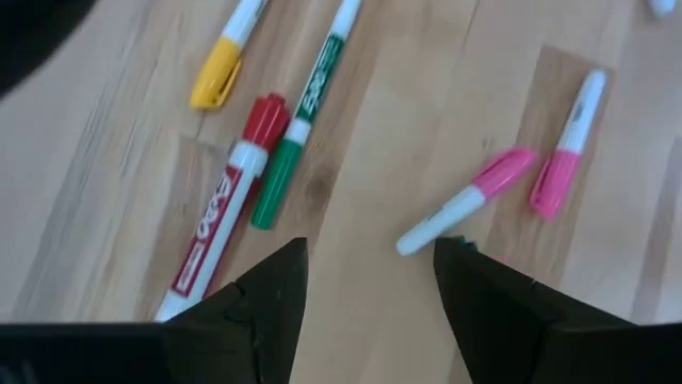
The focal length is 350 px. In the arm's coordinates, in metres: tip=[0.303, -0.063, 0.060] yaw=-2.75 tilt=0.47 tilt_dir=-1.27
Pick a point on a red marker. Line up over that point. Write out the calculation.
Red marker: at (269, 118)
Where the gripper would land: (357, 247)
Error right in the picture ~ -0.044 m
Error up in the picture ~ 0.062 m
Picture right, in the arm's axes = (cos(yaw), sin(yaw)) = (cos(-2.75), sin(-2.75)) = (-0.924, -0.382)
Picture up, in the arm's axes = (-sin(yaw), cos(yaw)) = (0.382, -0.924)
Move = error right * picture right + error up * picture up = -0.044 * (-0.924, -0.382) + 0.062 * (0.382, -0.924) = (0.064, -0.040) m
New position = tip + move = (0.303, -0.063) + (0.064, -0.040) = (0.367, -0.103) m
Distance to move = sqrt(0.064**2 + (-0.040)**2) = 0.075 m
Already lined up (within 0.02 m)? 0.075 >= 0.02, so no
